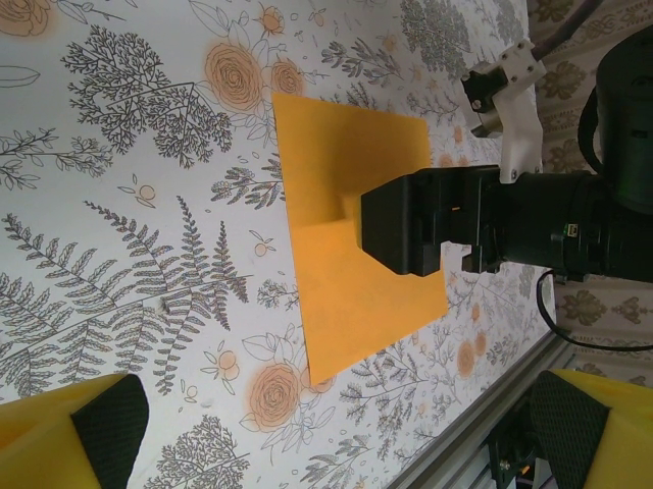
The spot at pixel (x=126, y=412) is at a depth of 8.6 centimeters.
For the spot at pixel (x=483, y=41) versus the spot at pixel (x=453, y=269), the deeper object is the spot at pixel (x=483, y=41).
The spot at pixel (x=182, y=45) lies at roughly 21.2 centimeters from the camera.
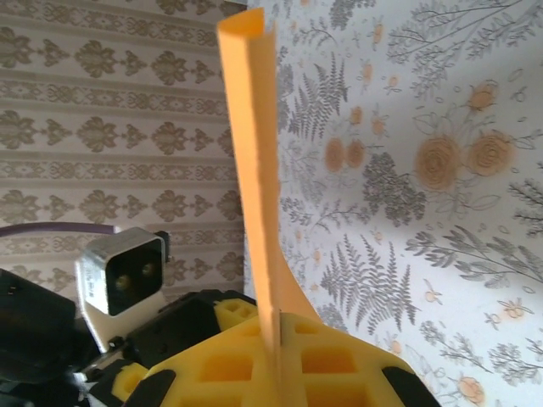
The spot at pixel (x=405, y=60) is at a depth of 27.9 centimeters.
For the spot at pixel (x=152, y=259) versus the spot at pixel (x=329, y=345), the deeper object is the spot at pixel (x=152, y=259).
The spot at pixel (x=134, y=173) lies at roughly 66.8 centimeters from the camera.
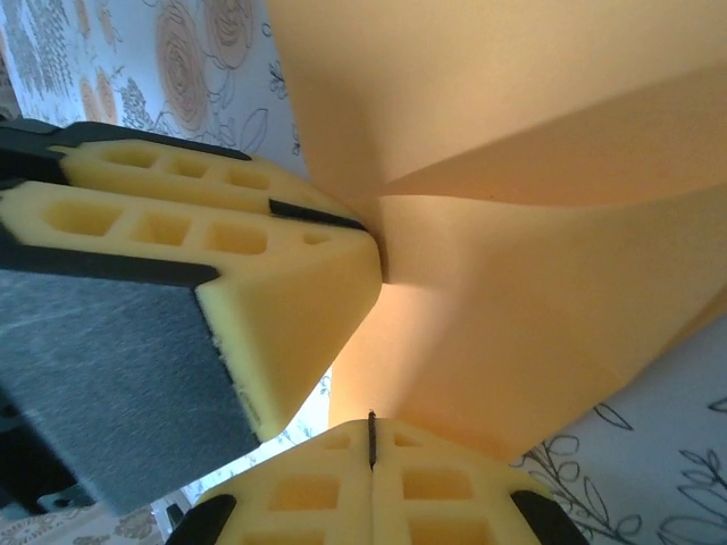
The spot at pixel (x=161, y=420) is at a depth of 6.5 centimeters.
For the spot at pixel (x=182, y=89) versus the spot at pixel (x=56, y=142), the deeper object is the spot at pixel (x=182, y=89).
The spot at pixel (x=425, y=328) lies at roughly 9.0 centimeters from the camera.
